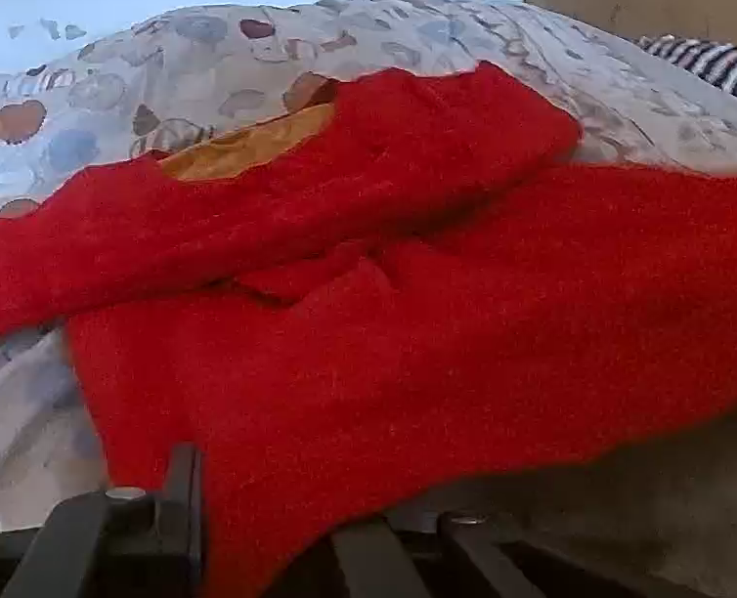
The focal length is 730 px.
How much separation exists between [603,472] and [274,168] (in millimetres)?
329

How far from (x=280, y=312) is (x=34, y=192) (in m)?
0.374

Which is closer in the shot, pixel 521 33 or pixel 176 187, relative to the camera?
pixel 176 187

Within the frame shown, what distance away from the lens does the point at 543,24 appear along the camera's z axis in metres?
0.847

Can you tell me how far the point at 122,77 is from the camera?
69.7 centimetres

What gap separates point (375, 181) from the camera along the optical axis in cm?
44.4

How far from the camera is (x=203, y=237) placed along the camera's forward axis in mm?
423

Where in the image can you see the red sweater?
(406, 318)

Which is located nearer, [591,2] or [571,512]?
[571,512]

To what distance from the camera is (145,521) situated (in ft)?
0.329

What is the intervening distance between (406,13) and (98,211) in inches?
21.57

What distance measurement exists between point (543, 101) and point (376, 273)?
310mm

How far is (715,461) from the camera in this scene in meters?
0.274

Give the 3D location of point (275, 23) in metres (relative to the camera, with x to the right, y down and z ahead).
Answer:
(-0.102, -0.325, 0.819)

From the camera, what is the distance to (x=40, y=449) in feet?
1.051

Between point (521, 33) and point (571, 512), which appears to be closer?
point (571, 512)

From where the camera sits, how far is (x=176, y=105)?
2.307ft

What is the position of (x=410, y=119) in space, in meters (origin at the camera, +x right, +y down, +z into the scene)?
(0.036, -0.141, 0.568)
